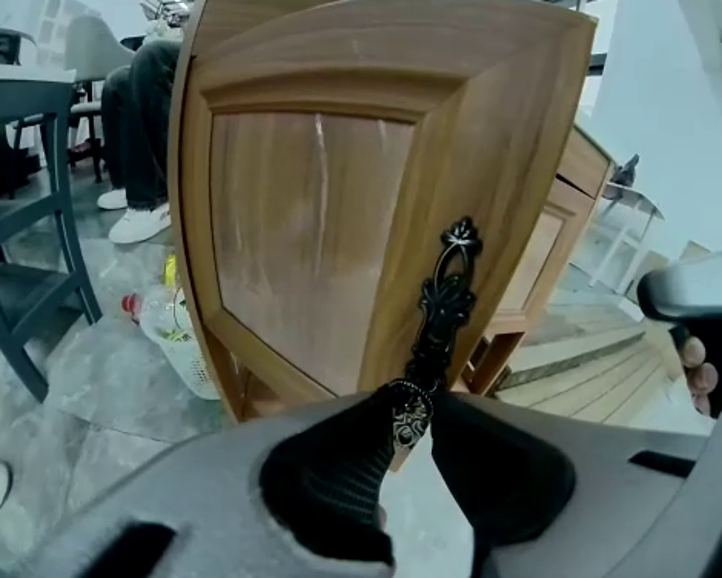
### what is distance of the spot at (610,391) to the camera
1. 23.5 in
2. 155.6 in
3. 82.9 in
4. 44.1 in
1

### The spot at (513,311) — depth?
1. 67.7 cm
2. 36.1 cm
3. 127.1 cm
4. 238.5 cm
2

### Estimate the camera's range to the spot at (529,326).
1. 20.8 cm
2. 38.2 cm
2

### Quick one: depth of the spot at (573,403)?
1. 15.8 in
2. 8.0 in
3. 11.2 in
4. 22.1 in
4

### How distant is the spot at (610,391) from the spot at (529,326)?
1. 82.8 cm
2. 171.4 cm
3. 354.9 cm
1

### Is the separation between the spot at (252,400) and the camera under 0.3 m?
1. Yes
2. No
2

